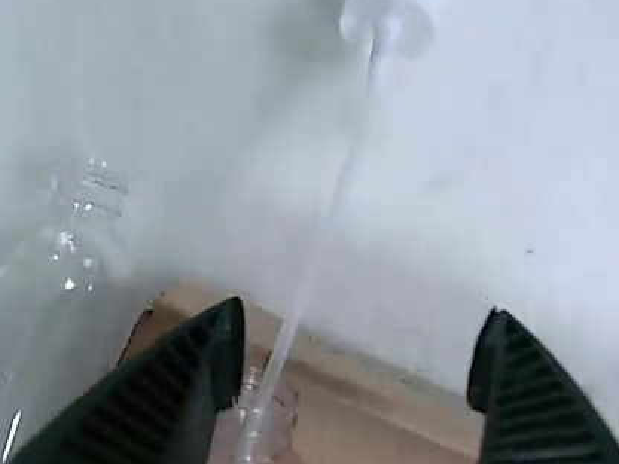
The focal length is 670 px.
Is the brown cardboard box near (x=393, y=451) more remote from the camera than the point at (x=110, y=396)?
yes

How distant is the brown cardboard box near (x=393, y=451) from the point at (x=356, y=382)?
I'd say 0.033 m.

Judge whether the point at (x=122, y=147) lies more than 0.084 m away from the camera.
yes

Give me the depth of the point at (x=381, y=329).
The depth is 0.194 m.

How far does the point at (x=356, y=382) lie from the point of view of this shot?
I'd estimate 0.178 m.

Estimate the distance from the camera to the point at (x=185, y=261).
Looks like 0.192 m.

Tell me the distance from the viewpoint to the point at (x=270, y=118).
0.194 m or so.

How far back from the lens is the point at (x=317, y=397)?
Depth: 0.196 m.

